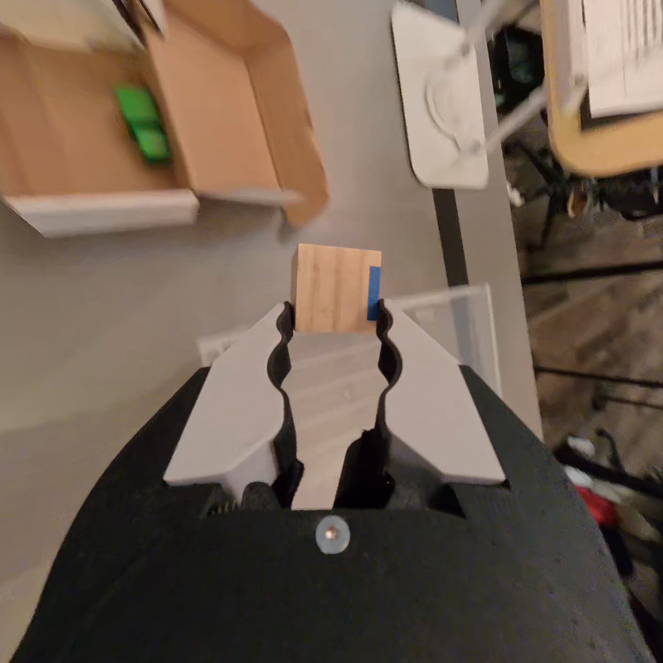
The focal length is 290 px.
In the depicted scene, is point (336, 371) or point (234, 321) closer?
point (234, 321)

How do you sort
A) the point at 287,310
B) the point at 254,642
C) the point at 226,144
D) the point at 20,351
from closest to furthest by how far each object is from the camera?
the point at 254,642, the point at 287,310, the point at 20,351, the point at 226,144

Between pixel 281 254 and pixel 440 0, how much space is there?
1.494ft

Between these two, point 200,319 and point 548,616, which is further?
point 200,319

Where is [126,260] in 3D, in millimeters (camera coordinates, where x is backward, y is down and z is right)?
(-251, -60, -174)

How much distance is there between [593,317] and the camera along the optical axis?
232.5 cm

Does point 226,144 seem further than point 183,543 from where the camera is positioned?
Yes

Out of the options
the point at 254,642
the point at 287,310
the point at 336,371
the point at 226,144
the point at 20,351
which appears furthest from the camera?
the point at 336,371

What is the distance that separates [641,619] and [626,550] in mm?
547

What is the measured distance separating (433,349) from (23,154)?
1.051 feet

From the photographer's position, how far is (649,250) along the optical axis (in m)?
2.837

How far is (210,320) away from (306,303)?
18.6cm

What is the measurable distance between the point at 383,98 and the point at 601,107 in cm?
23.1

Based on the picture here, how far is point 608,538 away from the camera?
6.105 feet

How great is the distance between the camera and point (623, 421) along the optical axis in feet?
8.768

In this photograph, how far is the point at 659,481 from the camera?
196.0 cm

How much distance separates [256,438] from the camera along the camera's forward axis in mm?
70

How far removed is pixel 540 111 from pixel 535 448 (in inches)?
104.61

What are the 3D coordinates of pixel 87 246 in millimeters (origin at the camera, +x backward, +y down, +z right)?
(-239, -68, -197)

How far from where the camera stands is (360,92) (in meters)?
0.358

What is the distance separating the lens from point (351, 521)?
0.051 metres

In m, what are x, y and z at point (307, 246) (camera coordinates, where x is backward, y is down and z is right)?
(-0.128, -0.037, -0.011)

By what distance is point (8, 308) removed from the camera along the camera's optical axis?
0.218m
